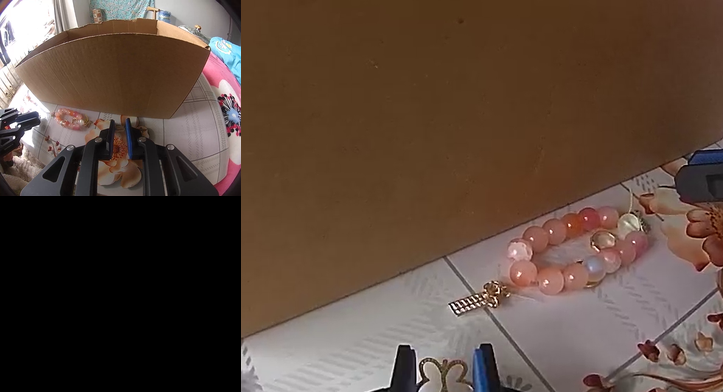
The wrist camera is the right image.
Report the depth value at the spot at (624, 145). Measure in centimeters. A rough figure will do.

19 centimeters, roughly.

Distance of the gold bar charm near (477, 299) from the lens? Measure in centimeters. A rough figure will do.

16 centimeters, roughly.

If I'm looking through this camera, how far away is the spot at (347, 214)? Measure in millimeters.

The spot at (347, 214) sits about 125 millimeters away.

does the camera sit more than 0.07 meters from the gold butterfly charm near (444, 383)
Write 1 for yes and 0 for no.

1

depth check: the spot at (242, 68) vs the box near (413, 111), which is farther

The box near (413, 111), it's more distant.

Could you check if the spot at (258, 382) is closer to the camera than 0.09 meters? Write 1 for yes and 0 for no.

0

